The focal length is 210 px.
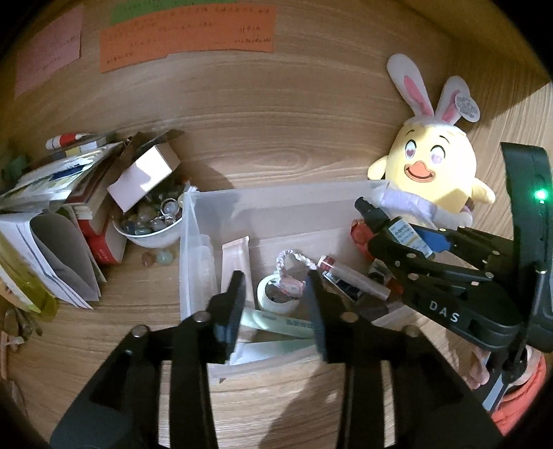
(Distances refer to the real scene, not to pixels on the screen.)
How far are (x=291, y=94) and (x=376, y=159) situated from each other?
0.19m

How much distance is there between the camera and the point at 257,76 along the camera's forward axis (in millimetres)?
204

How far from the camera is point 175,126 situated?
0.22 m

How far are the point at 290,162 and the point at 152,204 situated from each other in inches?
7.72

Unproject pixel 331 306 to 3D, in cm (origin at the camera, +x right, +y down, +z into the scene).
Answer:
(2.4, 3.7, 8.7)

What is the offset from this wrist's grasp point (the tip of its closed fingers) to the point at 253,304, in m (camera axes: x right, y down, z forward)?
(-0.020, 0.038, 0.050)

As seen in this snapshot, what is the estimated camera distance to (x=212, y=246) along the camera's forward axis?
23.8cm

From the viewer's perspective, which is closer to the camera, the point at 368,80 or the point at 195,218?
the point at 195,218

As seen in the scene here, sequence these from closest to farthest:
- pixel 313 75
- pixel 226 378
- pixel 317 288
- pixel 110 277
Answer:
1. pixel 317 288
2. pixel 226 378
3. pixel 110 277
4. pixel 313 75

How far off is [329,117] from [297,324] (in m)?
0.26

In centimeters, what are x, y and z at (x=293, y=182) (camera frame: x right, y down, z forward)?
(2.6, -6.3, 32.4)

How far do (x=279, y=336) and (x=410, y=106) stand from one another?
36.9 cm

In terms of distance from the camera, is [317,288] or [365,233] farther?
[365,233]

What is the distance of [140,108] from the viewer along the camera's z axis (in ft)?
0.61

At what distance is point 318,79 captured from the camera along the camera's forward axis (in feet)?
0.73

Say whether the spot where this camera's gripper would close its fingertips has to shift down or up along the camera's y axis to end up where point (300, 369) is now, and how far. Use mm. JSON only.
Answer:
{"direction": "down", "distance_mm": 93}

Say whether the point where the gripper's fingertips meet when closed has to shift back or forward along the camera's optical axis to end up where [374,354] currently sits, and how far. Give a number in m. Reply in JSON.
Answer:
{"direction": "back", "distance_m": 0.074}

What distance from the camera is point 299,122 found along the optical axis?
261 mm

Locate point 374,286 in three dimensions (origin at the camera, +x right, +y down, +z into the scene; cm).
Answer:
(9.8, 6.3, 19.0)

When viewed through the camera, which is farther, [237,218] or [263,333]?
[237,218]

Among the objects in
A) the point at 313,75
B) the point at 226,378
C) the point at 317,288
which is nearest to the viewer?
the point at 317,288

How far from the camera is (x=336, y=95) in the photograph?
24.2 cm

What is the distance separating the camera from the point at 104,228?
0.17m

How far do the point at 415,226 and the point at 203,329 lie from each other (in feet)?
0.63

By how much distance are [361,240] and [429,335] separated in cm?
15.0

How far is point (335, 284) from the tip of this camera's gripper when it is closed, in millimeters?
103

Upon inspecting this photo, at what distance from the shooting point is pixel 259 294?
17.6 centimetres
